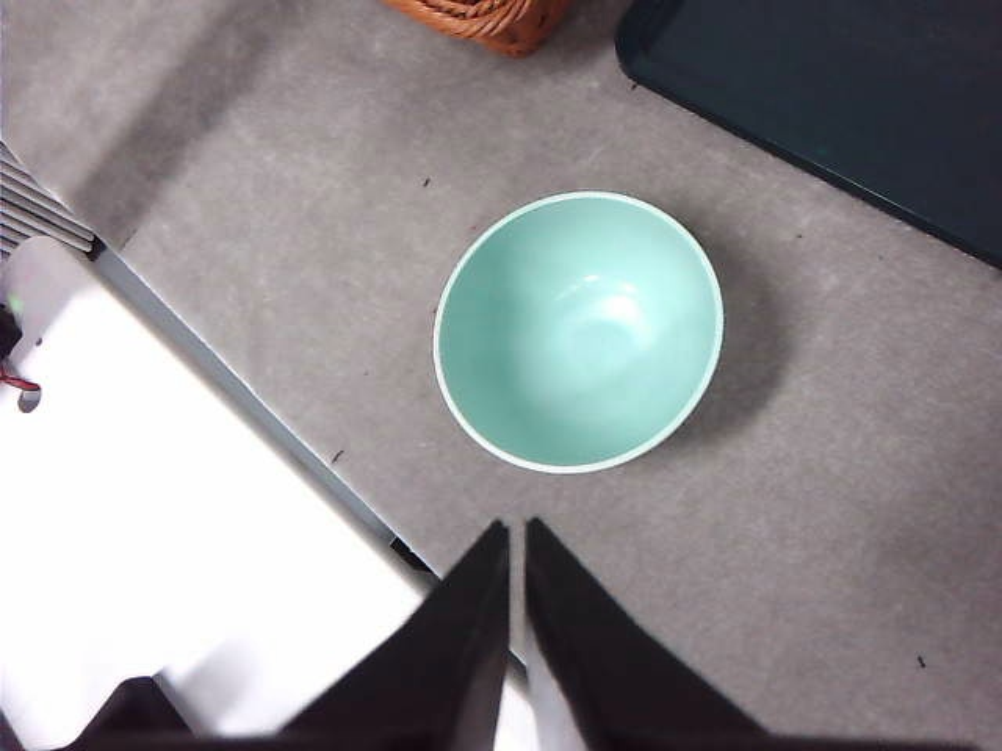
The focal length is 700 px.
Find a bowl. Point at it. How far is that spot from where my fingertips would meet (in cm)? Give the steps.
Where the fingertips would meet: at (519, 542), depth ≈ 12.3 cm
Bowl: at (580, 316), depth ≈ 34.2 cm
Forward = object depth - fingertip depth = 34.2 - 12.3 = 21.9 cm
Right of the fingertips ≈ 3.1 cm
Down from the fingertips ≈ -5.7 cm
Total distance = √(forward² + right² + down²) = √(21.9² + 3.1² + (-5.7)²) = 22.8 cm
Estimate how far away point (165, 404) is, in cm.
41.2
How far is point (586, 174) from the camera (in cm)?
36.4
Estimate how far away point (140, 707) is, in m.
0.354
